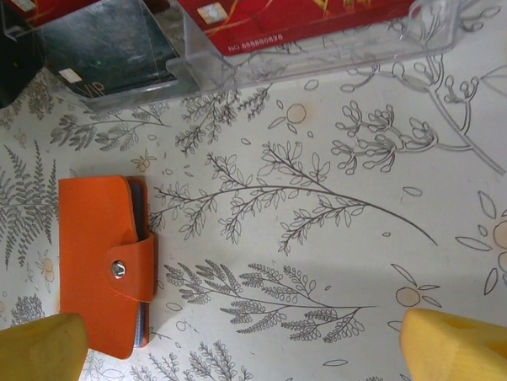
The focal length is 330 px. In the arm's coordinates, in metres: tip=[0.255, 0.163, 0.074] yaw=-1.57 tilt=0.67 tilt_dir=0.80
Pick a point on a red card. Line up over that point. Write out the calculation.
Red card: pixel (305, 17)
Spot straight below the gripper: (311, 282)
Error right in the picture ≈ 0.006 m
Error up in the picture ≈ 0.109 m
Picture right, in the arm's axes = (cos(yaw), sin(yaw)) = (cos(-1.57), sin(-1.57)) = (0.001, -1.000)
Picture up, in the arm's axes = (-sin(yaw), cos(yaw)) = (1.000, 0.001)
Move = error right × picture right + error up × picture up = 0.006 × (0.001, -1.000) + 0.109 × (1.000, 0.001) = (0.109, -0.006) m
New position = tip + move = (0.255, 0.163) + (0.109, -0.006) = (0.364, 0.157) m
Distance to move = √(0.109² + (-0.006)²) = 0.109 m
Lined up to begin with (within 0.02 m)? 0.109 ≥ 0.02, so no
